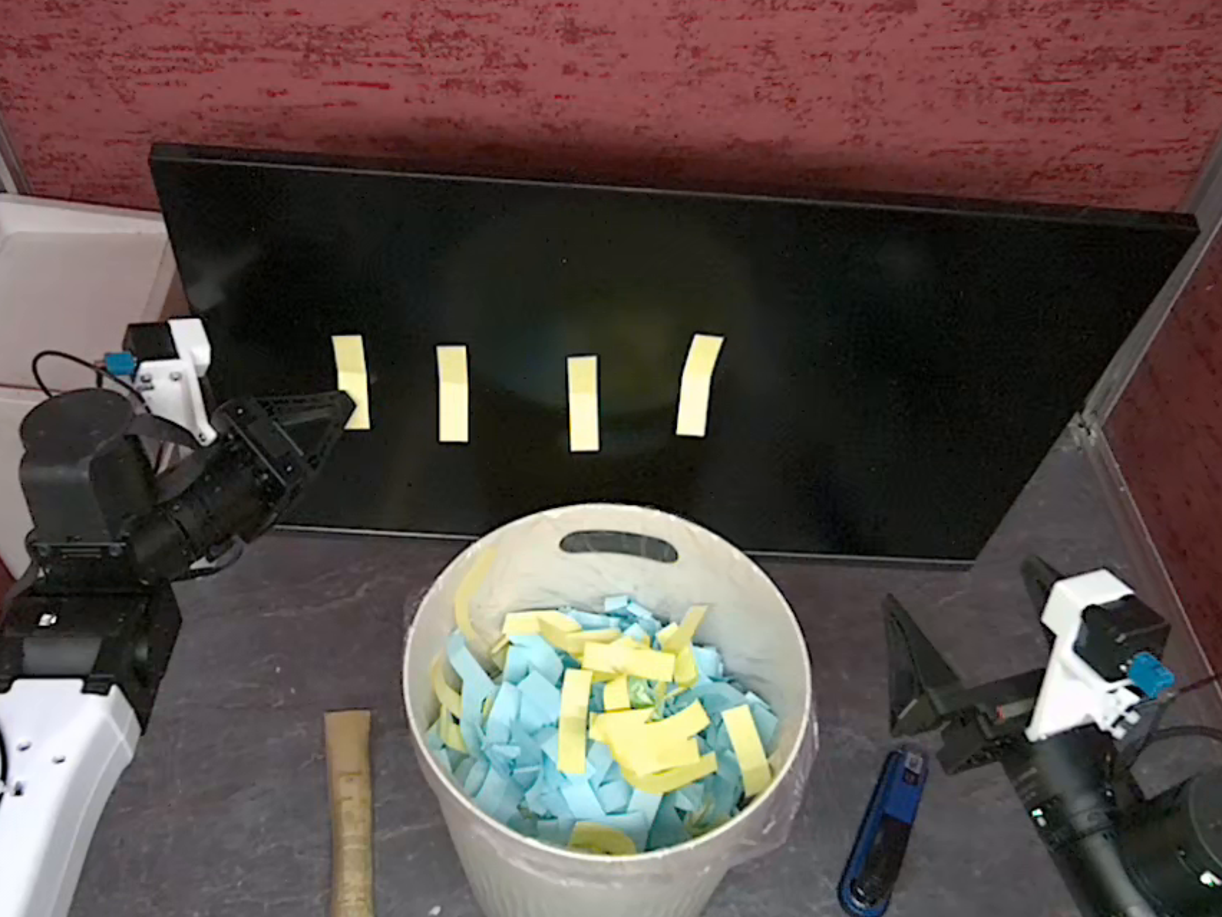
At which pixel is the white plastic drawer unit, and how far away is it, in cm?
(26, 307), 98.8 cm
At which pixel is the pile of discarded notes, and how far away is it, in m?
(607, 725), 0.702 m
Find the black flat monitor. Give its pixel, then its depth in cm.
(812, 363), 123.6 cm
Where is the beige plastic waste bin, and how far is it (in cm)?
(568, 907), 68.7 cm
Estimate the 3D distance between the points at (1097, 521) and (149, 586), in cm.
100.1
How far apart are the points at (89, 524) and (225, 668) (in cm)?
50.3
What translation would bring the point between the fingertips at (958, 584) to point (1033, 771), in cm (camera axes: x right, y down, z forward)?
1.0, 9.2, -7.7
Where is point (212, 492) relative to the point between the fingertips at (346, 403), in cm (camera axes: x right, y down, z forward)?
-6.0, 6.1, -9.7
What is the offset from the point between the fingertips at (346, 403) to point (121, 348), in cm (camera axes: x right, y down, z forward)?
-13.3, -3.1, -5.5
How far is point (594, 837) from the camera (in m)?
0.698
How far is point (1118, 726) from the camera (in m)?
0.517
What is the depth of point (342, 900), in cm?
85.3
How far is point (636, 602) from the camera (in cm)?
81.1
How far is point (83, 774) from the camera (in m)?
0.490
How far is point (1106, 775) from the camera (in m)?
0.537
